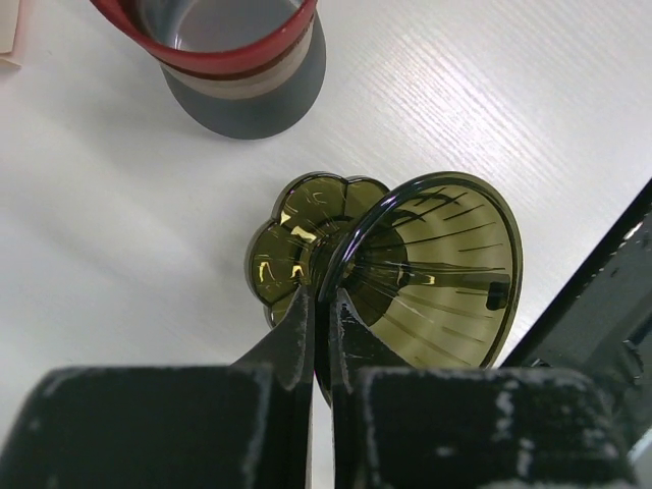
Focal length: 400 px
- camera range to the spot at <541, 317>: 27.7 cm.
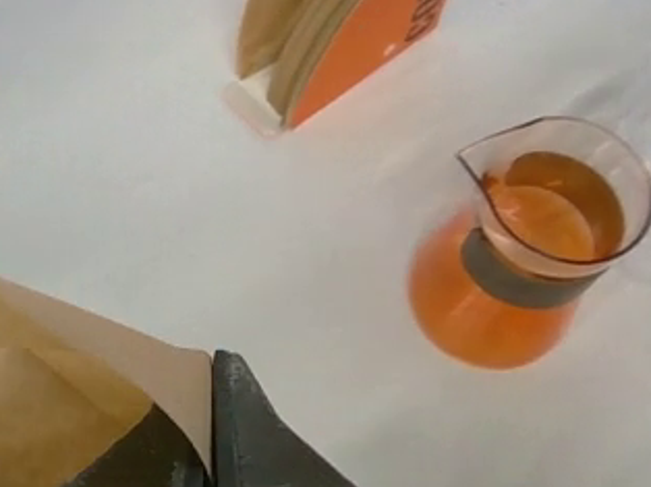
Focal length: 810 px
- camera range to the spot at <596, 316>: 47.9 cm.
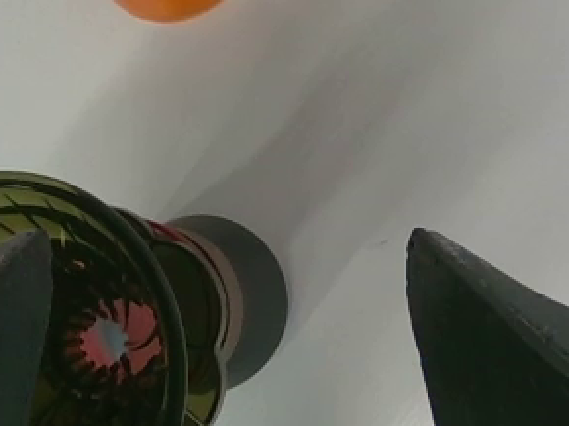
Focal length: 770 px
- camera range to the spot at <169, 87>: 41.8 cm.
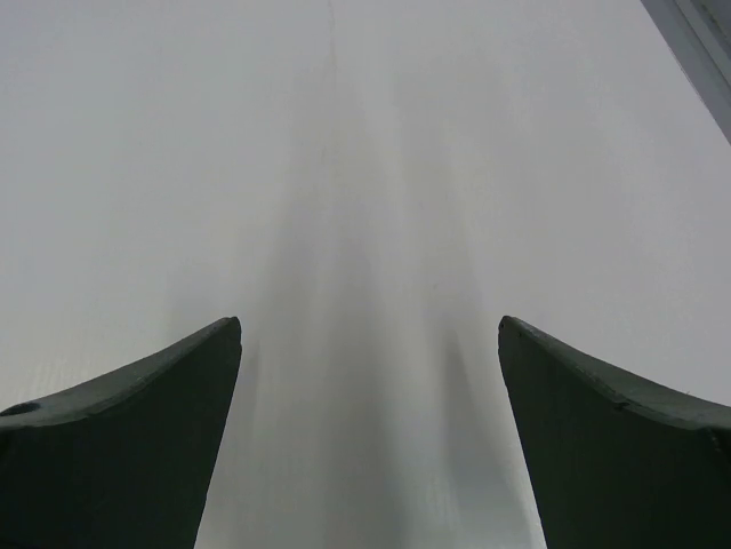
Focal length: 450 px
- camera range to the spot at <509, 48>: 30.2 cm.
